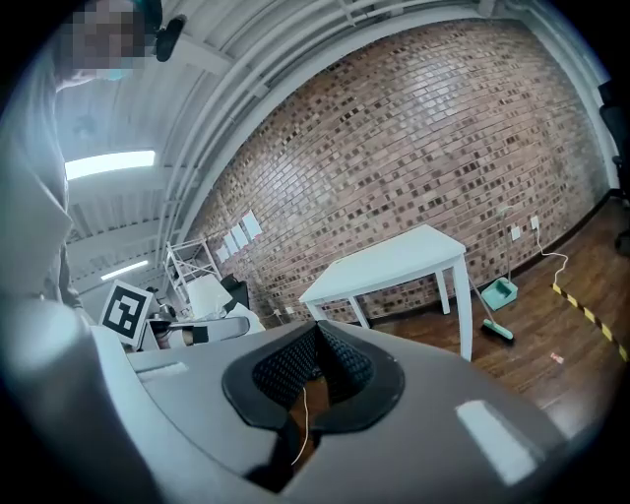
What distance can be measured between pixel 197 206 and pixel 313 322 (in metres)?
3.063

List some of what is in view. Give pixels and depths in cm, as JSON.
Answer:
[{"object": "white table", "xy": [394, 265], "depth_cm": 62.8}]

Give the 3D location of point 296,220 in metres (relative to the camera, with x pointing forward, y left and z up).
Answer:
(1.375, 0.183, 0.267)

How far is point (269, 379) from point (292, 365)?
0.021m

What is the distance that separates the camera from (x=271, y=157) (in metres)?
1.317

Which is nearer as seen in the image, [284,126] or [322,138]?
[322,138]

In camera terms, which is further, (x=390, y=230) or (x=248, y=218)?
(x=248, y=218)

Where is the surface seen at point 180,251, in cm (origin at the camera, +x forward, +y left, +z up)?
(218.4, 248.6, -3.8)

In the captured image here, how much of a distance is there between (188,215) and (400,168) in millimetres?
3520

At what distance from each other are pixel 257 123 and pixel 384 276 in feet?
6.149

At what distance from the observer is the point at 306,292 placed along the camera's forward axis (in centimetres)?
85.1

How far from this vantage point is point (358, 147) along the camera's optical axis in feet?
3.209

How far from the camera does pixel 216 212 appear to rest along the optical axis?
1933 mm

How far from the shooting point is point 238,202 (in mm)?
1661

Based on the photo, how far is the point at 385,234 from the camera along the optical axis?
1073 mm

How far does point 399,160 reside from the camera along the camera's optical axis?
890 millimetres

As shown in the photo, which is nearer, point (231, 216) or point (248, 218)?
point (248, 218)

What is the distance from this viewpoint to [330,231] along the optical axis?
4.129ft
